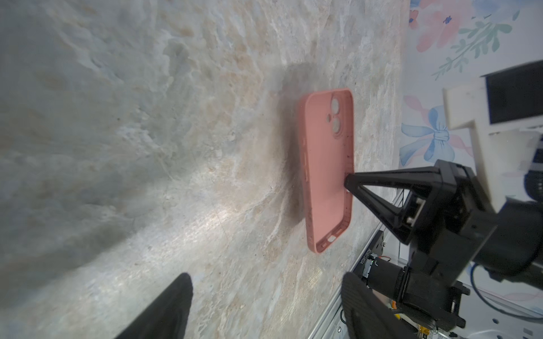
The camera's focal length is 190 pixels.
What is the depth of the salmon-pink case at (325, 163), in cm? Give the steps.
Physical size ≈ 15.3 cm
Edge pixels: (325, 91), (326, 248)
Apparent size = √((326 − 325)² + (248 − 91)²) = 157 px
Depth = focal length × physical size ÷ apparent size = 190 × 15.3 ÷ 157 = 18.5 cm
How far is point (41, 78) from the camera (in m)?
0.081
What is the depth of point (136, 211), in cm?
11.2
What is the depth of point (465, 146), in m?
0.463
